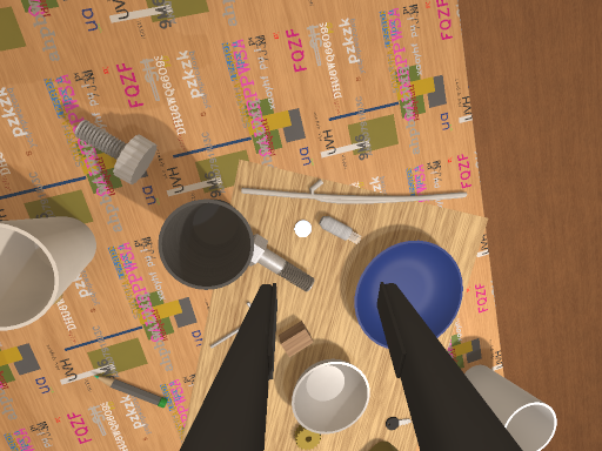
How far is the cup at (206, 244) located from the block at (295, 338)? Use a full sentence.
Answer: The segment joining the cup at (206, 244) and the block at (295, 338) has a length of 15.5 cm.
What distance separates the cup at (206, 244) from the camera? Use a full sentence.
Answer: Relative to the camera, the cup at (206, 244) sits at a depth of 39.2 cm.
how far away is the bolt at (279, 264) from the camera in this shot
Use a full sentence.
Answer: Relative to the camera, the bolt at (279, 264) sits at a depth of 39.5 cm.
